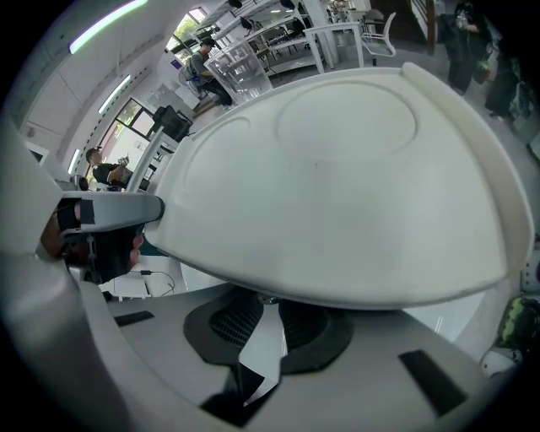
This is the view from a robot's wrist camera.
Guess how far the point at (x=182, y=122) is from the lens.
around 176 cm

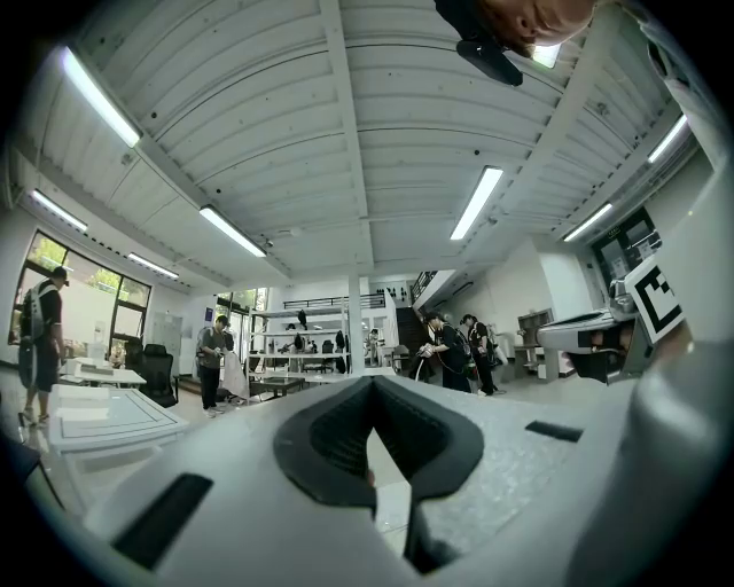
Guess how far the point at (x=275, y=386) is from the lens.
around 192 cm

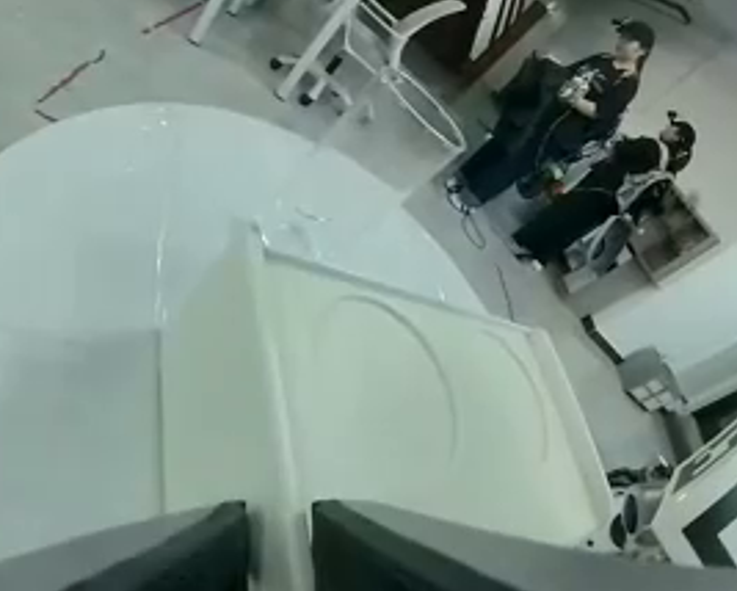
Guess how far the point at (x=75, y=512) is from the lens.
around 13 cm

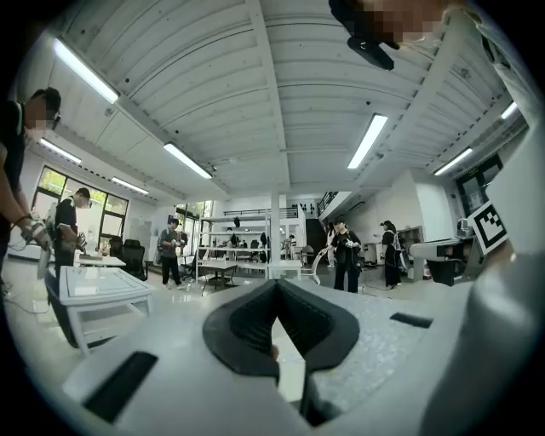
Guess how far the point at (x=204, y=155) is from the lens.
around 233 cm

